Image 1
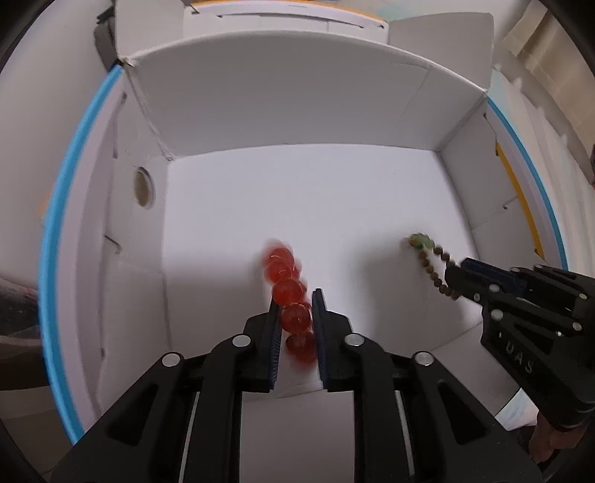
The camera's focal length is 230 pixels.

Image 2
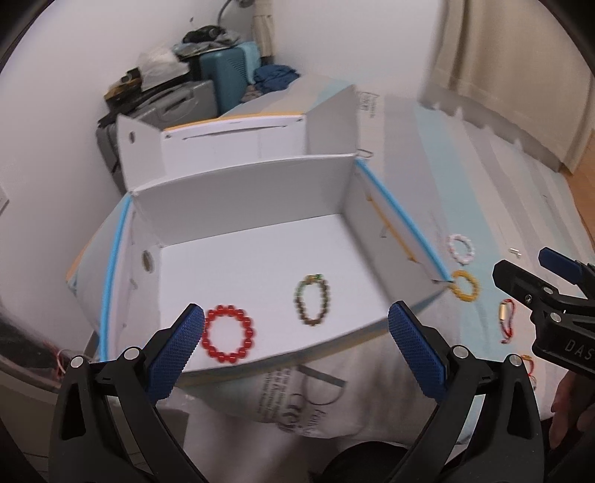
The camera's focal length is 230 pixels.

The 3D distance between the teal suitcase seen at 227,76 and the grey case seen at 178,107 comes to 29.6 cm.
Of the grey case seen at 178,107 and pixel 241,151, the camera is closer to pixel 241,151.
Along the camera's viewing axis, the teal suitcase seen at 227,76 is 73.6 cm out.
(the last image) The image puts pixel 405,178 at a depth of 50.8 cm.
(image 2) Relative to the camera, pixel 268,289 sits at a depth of 30.7 cm.
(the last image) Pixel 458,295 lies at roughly 30.5 cm from the camera.
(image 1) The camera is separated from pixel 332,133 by 20.6 cm.
